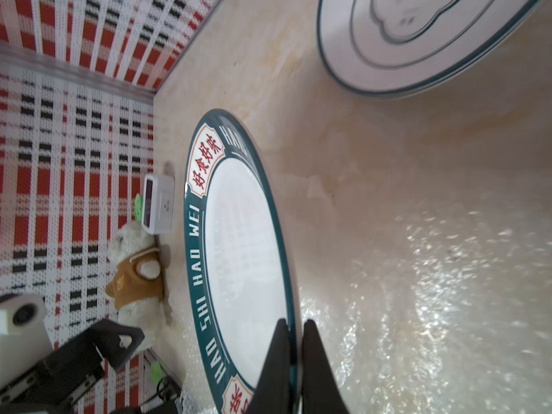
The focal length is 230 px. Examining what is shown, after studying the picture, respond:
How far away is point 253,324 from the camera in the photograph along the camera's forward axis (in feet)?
0.523

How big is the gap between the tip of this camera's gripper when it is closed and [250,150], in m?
0.073

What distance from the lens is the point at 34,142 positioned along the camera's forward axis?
0.624 metres

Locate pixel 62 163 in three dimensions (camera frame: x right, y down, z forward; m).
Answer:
(-0.581, -0.110, 0.658)

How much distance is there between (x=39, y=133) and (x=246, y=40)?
630 mm

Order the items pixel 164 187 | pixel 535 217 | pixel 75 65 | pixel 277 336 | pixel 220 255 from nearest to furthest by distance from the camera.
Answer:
pixel 277 336
pixel 535 217
pixel 220 255
pixel 164 187
pixel 75 65

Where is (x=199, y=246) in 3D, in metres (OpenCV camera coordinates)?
(-0.071, 0.035, 0.223)

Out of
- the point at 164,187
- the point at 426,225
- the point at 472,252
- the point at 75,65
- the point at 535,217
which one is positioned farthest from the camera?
the point at 75,65

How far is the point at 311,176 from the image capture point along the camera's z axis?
0.254m

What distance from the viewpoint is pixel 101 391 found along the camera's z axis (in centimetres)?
68.5

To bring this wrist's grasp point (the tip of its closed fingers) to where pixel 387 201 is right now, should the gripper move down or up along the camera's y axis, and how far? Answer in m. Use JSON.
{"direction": "up", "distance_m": 0.054}

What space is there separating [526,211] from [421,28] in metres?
0.139

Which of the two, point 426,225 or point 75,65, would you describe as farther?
point 75,65

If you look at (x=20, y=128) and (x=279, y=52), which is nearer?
(x=279, y=52)

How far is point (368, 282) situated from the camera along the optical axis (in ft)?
0.666

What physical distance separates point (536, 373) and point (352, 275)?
0.121m

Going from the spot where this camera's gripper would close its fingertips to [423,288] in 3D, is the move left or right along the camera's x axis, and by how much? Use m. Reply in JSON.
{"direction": "right", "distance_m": 0.107}

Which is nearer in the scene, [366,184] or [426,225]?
[426,225]

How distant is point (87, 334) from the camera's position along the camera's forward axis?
32.3 cm

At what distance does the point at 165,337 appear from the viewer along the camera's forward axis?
1.976ft

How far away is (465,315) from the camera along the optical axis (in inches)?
6.00

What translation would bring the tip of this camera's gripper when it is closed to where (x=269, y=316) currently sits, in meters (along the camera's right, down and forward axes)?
(-0.008, 0.013, 0.047)

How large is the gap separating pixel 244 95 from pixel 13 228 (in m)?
0.663

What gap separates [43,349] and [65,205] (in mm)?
497

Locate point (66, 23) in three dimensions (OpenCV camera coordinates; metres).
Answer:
(-0.468, -0.383, 0.536)

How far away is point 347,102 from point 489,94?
10.9cm

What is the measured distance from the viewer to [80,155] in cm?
68.5
